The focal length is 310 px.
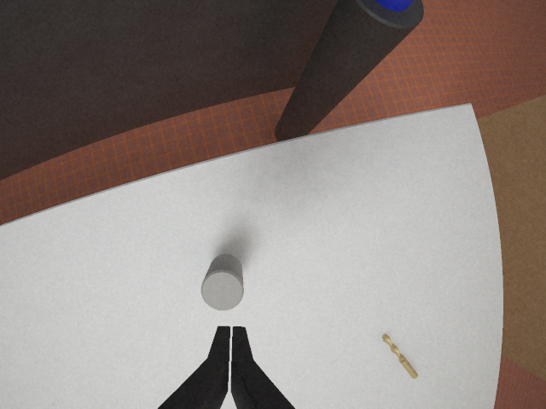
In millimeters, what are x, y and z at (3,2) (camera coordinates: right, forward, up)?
(-316, 208, 250)

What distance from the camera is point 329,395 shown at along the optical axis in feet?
0.884

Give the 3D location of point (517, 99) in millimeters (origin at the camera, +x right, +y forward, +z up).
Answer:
(1148, 1058, 475)

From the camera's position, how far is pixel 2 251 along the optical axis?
0.230 metres

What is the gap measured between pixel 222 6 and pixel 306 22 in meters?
0.197

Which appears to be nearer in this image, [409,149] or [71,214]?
[71,214]

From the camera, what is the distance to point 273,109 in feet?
3.032

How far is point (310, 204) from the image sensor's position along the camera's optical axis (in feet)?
0.873

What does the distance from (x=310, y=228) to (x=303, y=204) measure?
0.071 feet

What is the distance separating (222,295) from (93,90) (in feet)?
1.886

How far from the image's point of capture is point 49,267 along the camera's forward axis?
0.237 m

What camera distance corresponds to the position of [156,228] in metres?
0.251

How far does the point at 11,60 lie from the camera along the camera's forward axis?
0.315 metres

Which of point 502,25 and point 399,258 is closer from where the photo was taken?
point 399,258

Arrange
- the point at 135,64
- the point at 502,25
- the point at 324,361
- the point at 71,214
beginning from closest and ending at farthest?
1. the point at 71,214
2. the point at 324,361
3. the point at 135,64
4. the point at 502,25

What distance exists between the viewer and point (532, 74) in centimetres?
108.1

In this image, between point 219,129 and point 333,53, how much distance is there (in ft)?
1.954
